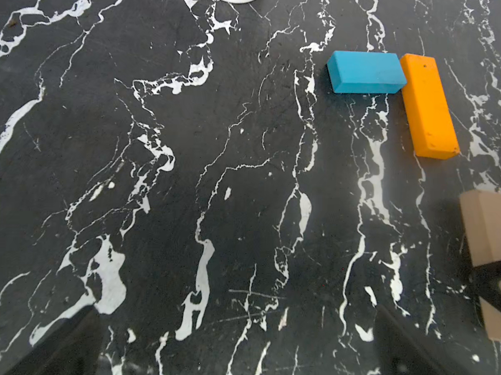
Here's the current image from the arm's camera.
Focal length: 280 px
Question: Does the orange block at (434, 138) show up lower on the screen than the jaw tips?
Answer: No.

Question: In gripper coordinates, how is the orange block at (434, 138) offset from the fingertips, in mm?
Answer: 152 mm right, 4 mm up and 138 mm forward, gripper frame.

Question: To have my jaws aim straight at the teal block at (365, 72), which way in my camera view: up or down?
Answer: Up, in the image.

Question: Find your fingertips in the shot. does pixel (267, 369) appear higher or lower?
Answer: Pixel (267, 369) is lower in the shot.

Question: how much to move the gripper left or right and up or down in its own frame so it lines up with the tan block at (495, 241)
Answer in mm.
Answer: The sideways and vertical offset from the gripper's axis to the tan block at (495, 241) is 167 mm right and 38 mm down.

